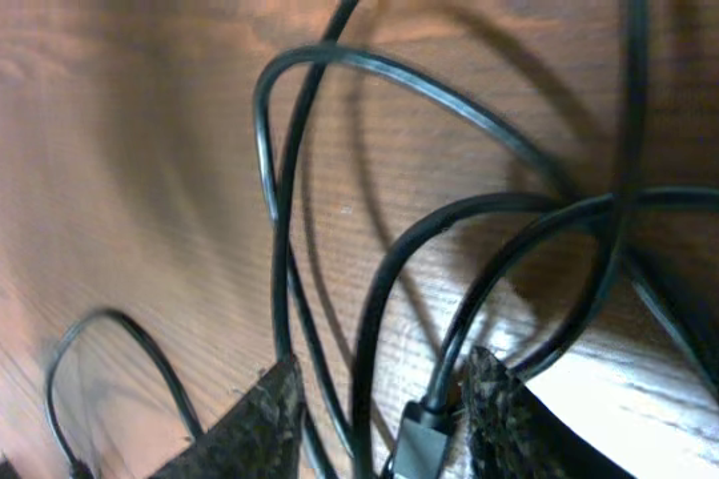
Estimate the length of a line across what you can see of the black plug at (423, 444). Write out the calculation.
Actual size ≈ 1.4 cm
Edges: (398, 437), (448, 451)
Size in the image = sqrt((448 - 398)^2 + (451 - 437)^2) = 52 px
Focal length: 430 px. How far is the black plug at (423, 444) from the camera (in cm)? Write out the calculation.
Distance = focal length * actual size / size in the image = 430 * 1.4 / 52 = 11.6 cm
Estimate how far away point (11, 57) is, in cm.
31.0
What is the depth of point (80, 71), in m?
0.247
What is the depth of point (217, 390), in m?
0.202
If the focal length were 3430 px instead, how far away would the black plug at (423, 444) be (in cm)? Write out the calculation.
Distance = focal length * actual size / size in the image = 3430 * 1.4 / 52 = 92.3 cm
